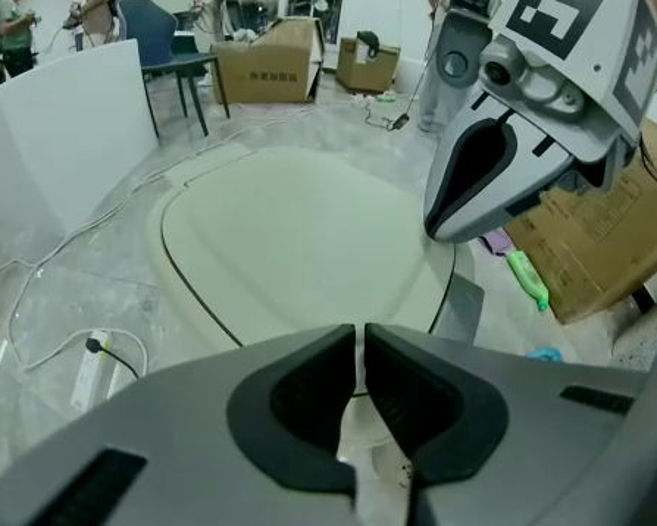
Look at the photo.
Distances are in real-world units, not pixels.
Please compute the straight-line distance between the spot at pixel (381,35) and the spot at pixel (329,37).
0.78 metres.
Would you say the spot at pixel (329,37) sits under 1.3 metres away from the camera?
No.
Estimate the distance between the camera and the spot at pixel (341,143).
1.15 metres.
